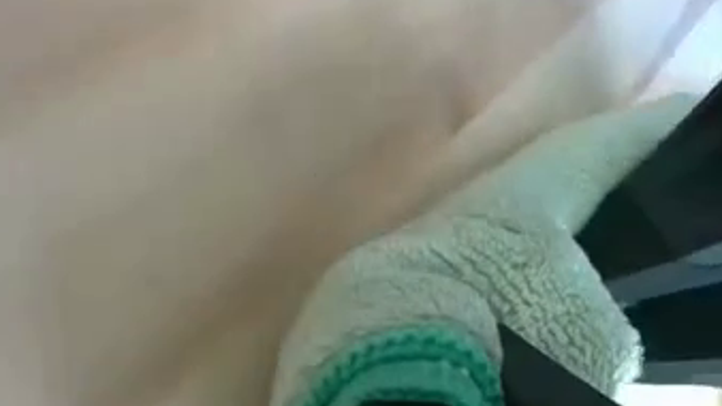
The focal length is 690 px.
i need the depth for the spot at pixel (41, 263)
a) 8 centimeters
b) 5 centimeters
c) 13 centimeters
a)

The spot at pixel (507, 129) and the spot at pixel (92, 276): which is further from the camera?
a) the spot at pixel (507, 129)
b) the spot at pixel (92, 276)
a)

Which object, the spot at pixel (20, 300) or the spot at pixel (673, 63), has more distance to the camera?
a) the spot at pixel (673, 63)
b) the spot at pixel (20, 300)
a)

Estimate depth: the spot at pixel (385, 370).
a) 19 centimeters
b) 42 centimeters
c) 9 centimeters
c)

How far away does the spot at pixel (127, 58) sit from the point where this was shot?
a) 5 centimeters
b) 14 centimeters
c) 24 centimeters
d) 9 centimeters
d)

